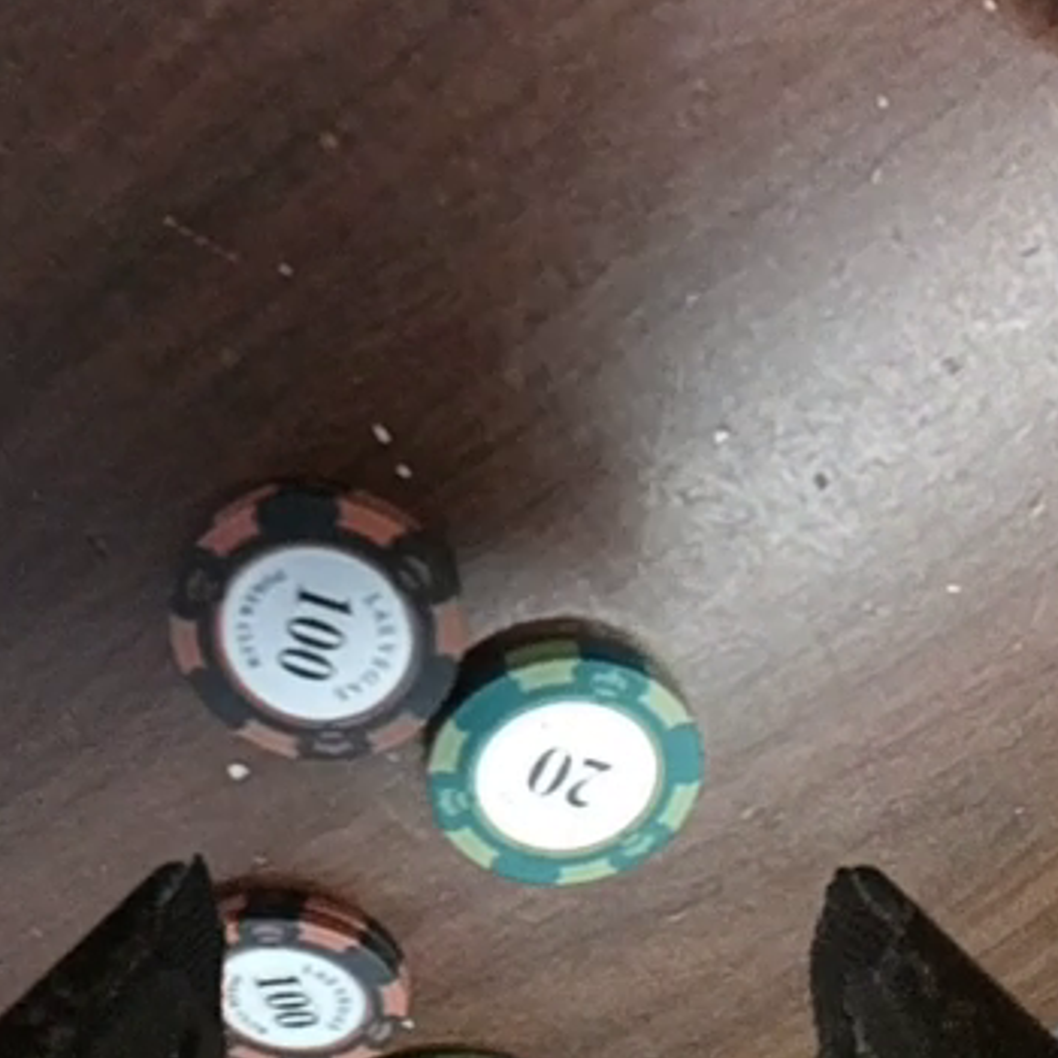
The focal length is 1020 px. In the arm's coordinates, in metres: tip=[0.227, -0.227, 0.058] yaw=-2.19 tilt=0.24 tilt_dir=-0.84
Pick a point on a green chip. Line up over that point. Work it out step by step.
Green chip: at (563, 763)
Spot straight below the gripper: (502, 719)
Error right in the picture ≈ 0.009 m
Error up in the picture ≈ -0.007 m
Picture right, in the arm's axes = (cos(yaw), sin(yaw)) = (cos(-2.19), sin(-2.19)) = (-0.580, -0.814)
Picture up, in the arm's axes = (-sin(yaw), cos(yaw)) = (0.814, -0.580)
Move = error right × picture right + error up × picture up = 0.009 × (-0.580, -0.814) + (-0.007) × (0.814, -0.580) = (-0.011, -0.003) m
Goal = tip + move = (0.227, -0.227) + (-0.011, -0.003) = (0.216, -0.230) m
Distance to move = √((-0.011)² + (-0.003)²) = 0.011 m
Lined up before the move (within 0.02 m)? 0.011 < 0.02, so yes
